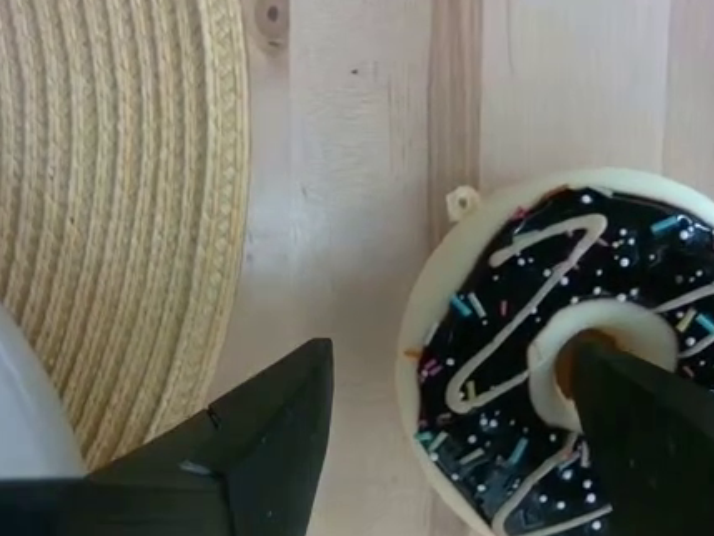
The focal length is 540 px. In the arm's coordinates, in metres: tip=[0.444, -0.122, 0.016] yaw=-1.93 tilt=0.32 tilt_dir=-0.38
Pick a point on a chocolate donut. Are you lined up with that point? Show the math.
Chocolate donut: pixel (525, 295)
Spot straight below the gripper: (465, 370)
Offset right in the picture ≈ 0.010 m
Offset up in the picture ≈ 0.016 m
Picture right, in the arm's axes = (cos(yaw), sin(yaw)) = (cos(-1.93), sin(-1.93)) = (-0.352, -0.936)
Picture up, in the arm's axes = (-sin(yaw), cos(yaw)) = (0.936, -0.352)
Move = offset right × picture right + offset up × picture up = 0.010 × (-0.352, -0.936) + 0.016 × (0.936, -0.352) = (0.011, -0.015) m
Goal = tip + move = (0.444, -0.122) + (0.011, -0.015) = (0.455, -0.137) m
Length of the move = √(0.011² + (-0.015)²) = 0.019 m
Lined up (within 0.02 m)? 0.019 < 0.02, so yes
